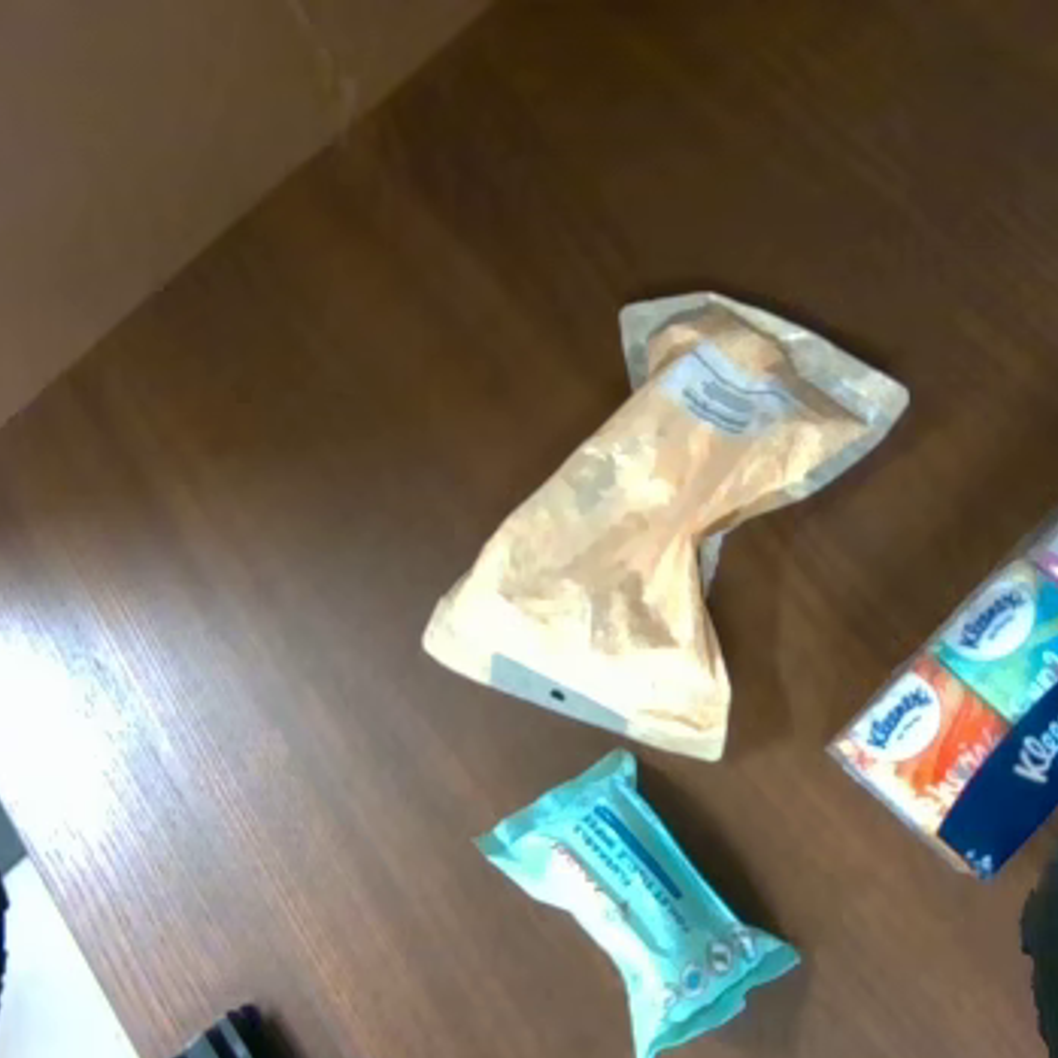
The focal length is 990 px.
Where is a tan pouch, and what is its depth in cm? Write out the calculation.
Position in the image: (568, 622)
Edge pixels: (563, 709), (771, 315)
Span in the image = sqrt((771 - 563)^2 + (709 - 315)^2) = 446 px
Physical span: about 21.4 cm
Distance from the camera = focal length * physical span / span in the image = 990 * 21.4 / 446 = 47.5 cm
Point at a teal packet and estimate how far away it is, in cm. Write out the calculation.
Position in the image: (589, 850)
Edge pixels: (558, 786), (723, 1021)
Span in the image = sqrt((723 - 558)^2 + (1021 - 786)^2) = 287 px
Physical span: about 11.4 cm
Distance from the camera = focal length * physical span / span in the image = 990 * 11.4 / 287 = 39.3 cm
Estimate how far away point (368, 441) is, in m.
0.522
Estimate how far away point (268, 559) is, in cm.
51.7
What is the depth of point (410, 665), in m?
0.486
